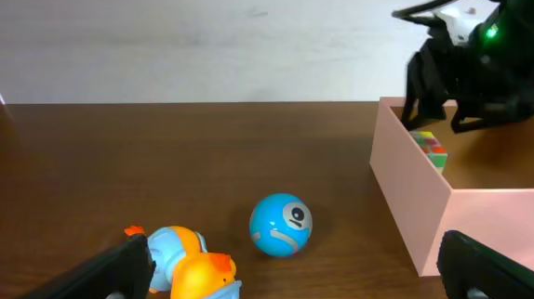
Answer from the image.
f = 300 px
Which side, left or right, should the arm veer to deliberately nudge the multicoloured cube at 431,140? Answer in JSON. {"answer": "right"}
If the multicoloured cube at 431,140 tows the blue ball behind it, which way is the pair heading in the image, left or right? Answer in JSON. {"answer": "right"}
